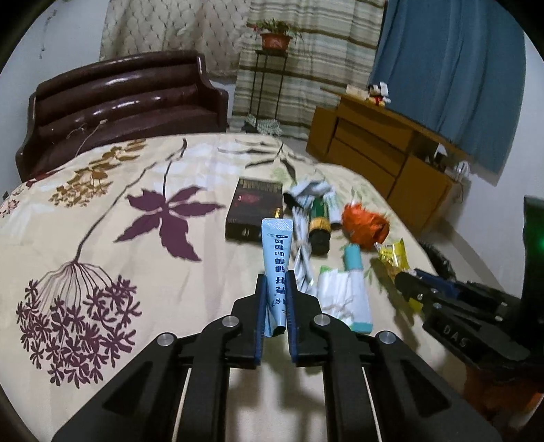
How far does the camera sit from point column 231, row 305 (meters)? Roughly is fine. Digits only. 0.15
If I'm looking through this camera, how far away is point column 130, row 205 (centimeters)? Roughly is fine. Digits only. 22
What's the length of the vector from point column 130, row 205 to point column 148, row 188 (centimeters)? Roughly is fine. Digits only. 4
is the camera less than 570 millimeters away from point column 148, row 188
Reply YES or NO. YES
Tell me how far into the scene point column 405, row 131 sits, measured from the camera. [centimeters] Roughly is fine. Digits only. 102
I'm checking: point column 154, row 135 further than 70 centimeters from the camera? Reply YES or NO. YES
